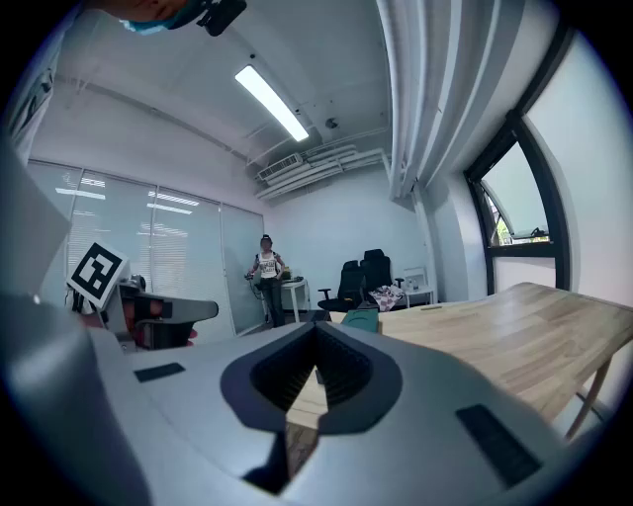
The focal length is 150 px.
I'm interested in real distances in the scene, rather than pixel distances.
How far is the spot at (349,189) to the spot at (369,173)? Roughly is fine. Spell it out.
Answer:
Fifty-two centimetres.
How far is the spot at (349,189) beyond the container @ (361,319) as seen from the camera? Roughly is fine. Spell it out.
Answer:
Two hundred twenty-seven centimetres.
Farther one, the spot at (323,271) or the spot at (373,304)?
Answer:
The spot at (323,271).
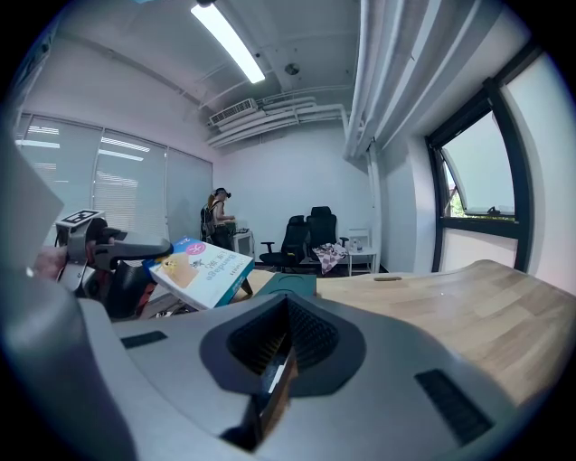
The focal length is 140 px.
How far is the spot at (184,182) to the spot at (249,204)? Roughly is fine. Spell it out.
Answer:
One hundred thirty-six centimetres.
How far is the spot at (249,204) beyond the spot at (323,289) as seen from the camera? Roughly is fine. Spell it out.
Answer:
Two hundred twenty-nine centimetres.
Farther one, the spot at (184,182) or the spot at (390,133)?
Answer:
The spot at (184,182).
